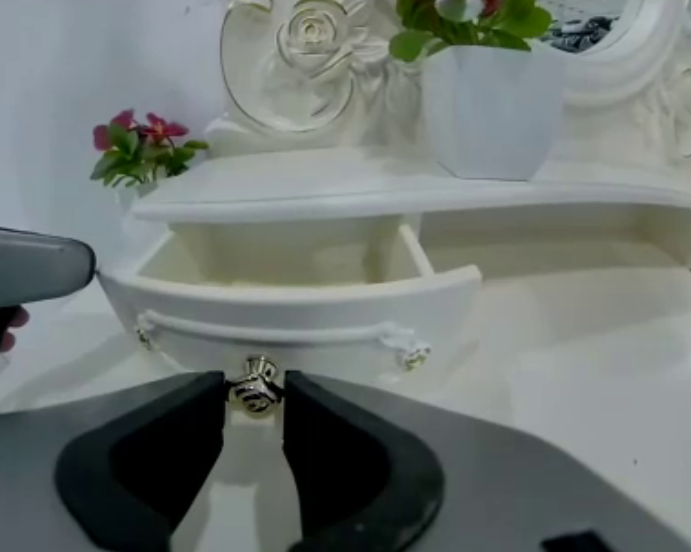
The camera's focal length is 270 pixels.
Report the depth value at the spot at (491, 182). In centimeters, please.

About 14.4 centimeters.

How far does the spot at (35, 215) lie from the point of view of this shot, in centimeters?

It's about 22.6 centimeters away.

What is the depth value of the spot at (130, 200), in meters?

Maybe 0.181 meters.

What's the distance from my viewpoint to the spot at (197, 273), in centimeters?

About 16.6 centimeters from the camera.

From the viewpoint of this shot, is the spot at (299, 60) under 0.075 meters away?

no

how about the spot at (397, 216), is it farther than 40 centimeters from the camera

no

